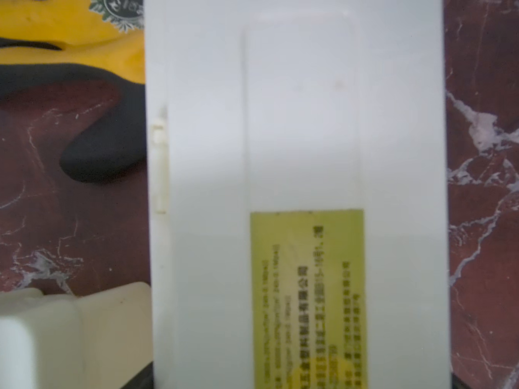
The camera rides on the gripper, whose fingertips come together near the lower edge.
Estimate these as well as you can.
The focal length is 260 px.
### Operator check: the glove @ (49, 31) left or right of TCP?
left

### How much further along its pointing direction must the tool tip go to reach the level of the glove @ (49, 31)? Report lengths in centimetres.
11.4

### In the gripper's own frame, what's the up/down move from the current aim to the glove @ (49, 31)? Report lengths in centimetres.
up: 11.5

